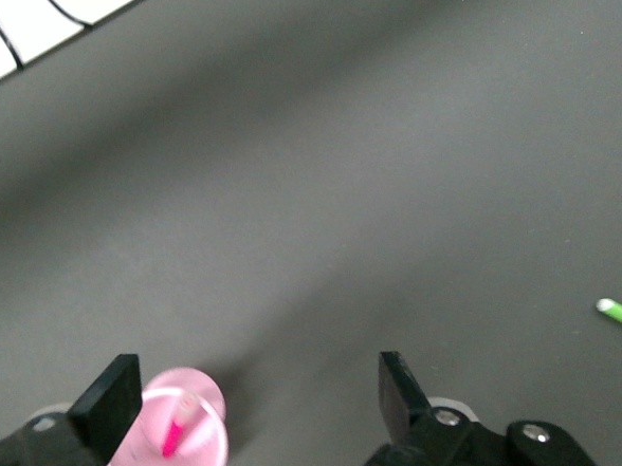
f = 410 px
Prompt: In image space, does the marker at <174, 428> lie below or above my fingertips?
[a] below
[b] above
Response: [a] below

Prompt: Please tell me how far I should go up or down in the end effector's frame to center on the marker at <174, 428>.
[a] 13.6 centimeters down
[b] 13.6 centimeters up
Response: [a] 13.6 centimeters down

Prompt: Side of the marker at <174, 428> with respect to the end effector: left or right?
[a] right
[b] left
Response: [b] left

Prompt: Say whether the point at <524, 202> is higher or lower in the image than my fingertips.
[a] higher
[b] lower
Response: [a] higher

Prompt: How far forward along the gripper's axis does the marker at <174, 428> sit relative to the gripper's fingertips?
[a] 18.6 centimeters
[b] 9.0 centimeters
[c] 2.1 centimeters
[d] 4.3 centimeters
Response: [a] 18.6 centimeters

